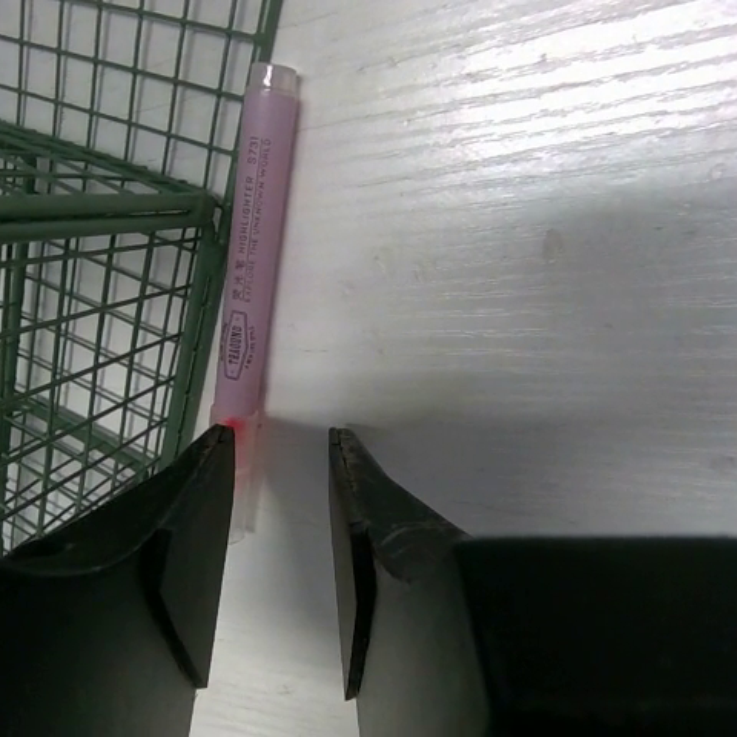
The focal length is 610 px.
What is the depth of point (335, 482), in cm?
11.3
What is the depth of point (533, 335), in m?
0.126
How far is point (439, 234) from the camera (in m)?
0.128
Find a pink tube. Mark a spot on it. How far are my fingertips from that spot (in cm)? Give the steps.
Where the fingertips would meet: at (279, 442), depth ≈ 14.9 cm
Pink tube: at (252, 254), depth ≈ 14.3 cm
Ahead = object depth - fingertip depth = 14.3 - 14.9 = -0.6 cm
Right of the fingertips ≈ -0.6 cm
Down from the fingertips ≈ -4.5 cm
Distance = sqrt(ahead^2 + right^2 + down^2) = sqrt((-0.6)^2 + (-0.6)^2 + (-4.5)^2) = 4.6 cm
